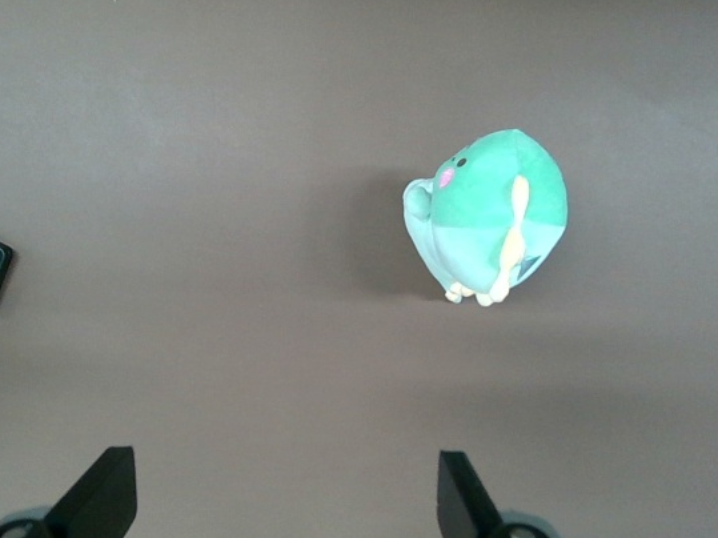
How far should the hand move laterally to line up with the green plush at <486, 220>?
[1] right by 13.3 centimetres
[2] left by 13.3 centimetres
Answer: 1
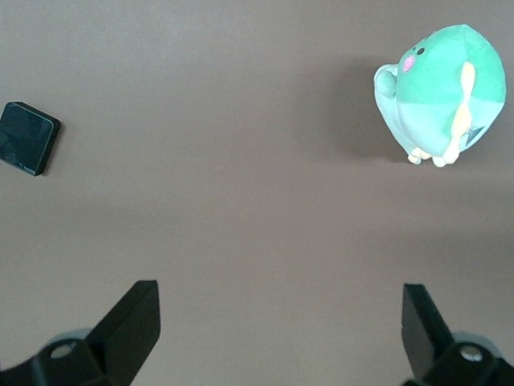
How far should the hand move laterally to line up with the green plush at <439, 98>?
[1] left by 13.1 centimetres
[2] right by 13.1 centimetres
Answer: 2
